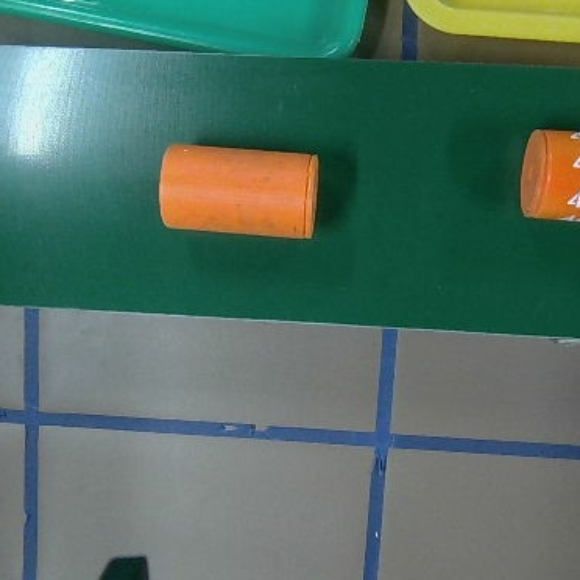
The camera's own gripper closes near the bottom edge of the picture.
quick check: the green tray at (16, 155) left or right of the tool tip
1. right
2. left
2
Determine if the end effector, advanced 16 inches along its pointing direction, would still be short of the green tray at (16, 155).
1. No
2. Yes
1
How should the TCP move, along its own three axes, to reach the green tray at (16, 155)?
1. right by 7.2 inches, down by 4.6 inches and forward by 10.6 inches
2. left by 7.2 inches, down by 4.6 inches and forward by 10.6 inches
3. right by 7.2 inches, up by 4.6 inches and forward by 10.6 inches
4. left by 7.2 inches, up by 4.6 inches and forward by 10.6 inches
4
